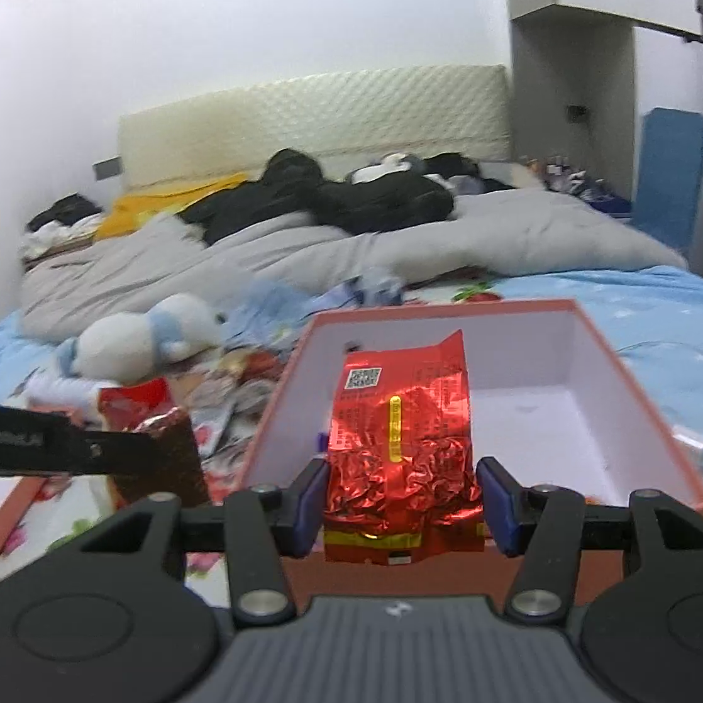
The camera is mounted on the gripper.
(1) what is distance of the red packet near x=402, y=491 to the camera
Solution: It's roughly 136 millimeters from the lens.
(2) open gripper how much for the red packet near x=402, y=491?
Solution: Looks like 46 millimeters.
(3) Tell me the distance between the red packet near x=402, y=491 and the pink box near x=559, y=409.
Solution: 440 millimeters
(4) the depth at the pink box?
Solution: About 533 millimeters.
